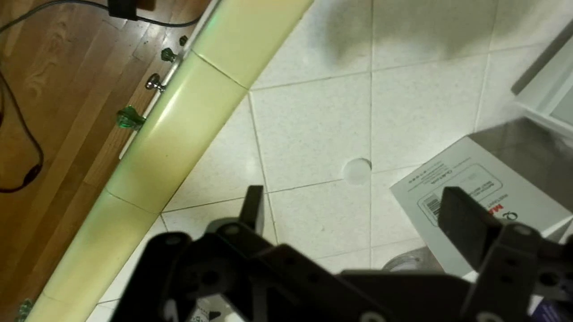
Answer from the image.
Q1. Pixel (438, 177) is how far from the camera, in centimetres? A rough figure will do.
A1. 32 cm

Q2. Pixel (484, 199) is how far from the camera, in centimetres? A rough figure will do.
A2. 28 cm

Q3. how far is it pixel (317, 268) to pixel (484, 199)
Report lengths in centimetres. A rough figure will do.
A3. 25 cm

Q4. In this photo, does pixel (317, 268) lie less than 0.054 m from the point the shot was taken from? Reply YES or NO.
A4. NO

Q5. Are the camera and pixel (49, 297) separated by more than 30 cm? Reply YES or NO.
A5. YES

